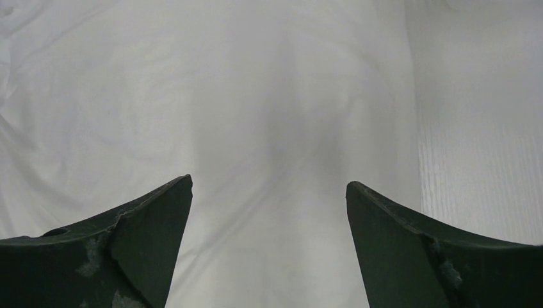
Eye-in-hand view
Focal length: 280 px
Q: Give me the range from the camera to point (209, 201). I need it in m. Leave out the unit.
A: 0.298
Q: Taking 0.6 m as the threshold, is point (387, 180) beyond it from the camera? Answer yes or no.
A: no
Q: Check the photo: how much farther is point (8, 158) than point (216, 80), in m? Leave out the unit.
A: 0.083
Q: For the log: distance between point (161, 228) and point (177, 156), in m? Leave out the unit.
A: 0.208
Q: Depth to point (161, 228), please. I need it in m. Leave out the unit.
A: 0.110
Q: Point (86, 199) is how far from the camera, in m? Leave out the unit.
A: 0.341
